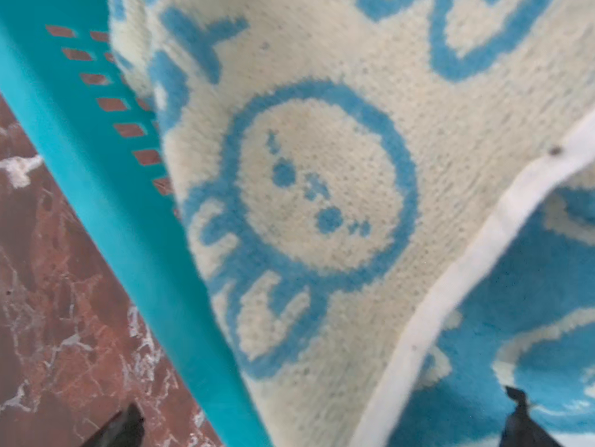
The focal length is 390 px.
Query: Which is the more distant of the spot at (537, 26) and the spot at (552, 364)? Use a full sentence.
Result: Checking the spot at (537, 26) against the spot at (552, 364), the farther from the camera turns out to be the spot at (552, 364).
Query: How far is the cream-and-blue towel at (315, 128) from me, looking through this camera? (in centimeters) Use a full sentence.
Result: Along the camera's viewing axis, the cream-and-blue towel at (315, 128) is 9.0 cm out.
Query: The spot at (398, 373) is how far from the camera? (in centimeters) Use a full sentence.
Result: Looking through the camera, the spot at (398, 373) is about 8.4 cm away.
